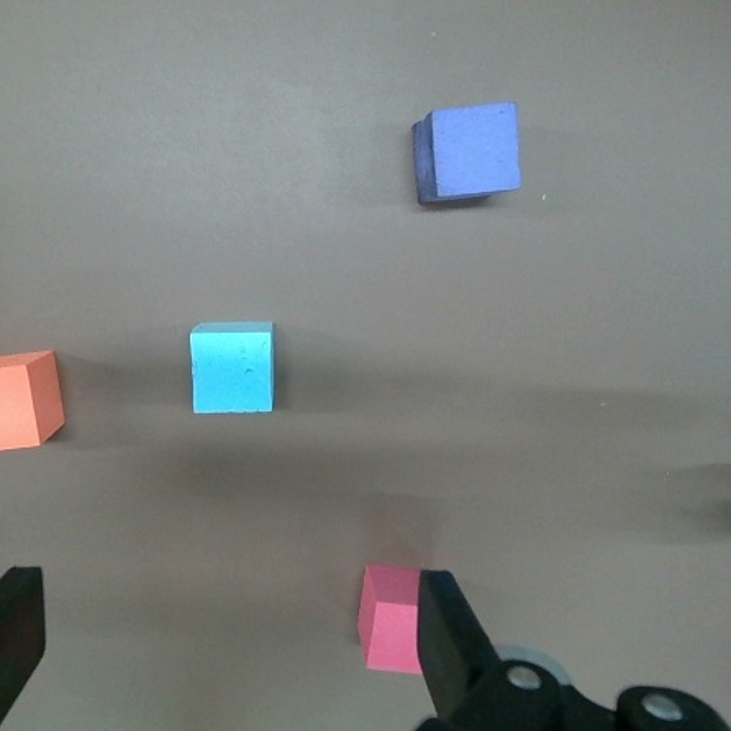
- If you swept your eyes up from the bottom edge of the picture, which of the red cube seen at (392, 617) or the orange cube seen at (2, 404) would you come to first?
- The red cube
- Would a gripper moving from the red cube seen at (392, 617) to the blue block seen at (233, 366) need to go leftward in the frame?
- Yes
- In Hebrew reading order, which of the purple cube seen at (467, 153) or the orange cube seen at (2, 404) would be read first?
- The purple cube
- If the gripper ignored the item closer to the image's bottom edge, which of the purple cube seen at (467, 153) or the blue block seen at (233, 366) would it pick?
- The purple cube
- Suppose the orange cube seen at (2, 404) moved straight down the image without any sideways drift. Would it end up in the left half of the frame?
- Yes
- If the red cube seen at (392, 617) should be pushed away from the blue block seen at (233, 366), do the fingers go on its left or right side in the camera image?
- Left
